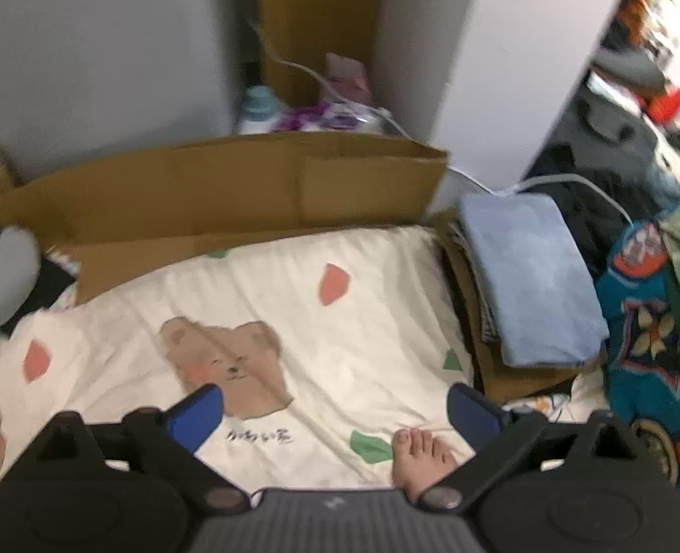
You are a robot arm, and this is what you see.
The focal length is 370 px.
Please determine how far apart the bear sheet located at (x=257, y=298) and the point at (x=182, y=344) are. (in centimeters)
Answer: 14.0
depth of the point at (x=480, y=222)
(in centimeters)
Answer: 51.2
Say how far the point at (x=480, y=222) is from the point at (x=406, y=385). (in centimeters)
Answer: 26.2
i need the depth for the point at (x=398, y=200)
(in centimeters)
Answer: 60.3
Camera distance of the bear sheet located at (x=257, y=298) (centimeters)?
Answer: 57.6
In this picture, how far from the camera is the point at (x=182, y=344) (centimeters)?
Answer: 52.8
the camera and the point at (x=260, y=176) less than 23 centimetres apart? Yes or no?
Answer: no
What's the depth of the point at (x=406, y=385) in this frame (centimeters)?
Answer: 52.5
